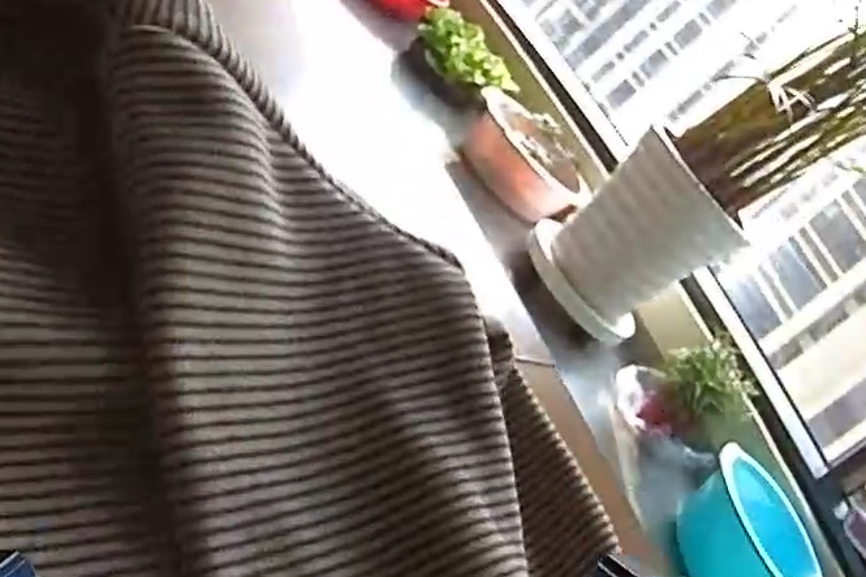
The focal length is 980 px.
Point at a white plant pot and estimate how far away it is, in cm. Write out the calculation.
Position in the image: (649, 227)
Endpoints: (594, 194), (667, 286)
Apparent size = √((667 − 594)² + (286 − 194)²) = 117 px
Real size ≈ 24.4 cm
Distance from the camera = focal length × real size ÷ apparent size = 980 × 24.4 ÷ 117 = 204.4 cm
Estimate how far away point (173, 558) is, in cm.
20.0
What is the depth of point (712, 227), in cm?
182.8
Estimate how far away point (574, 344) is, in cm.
198.7
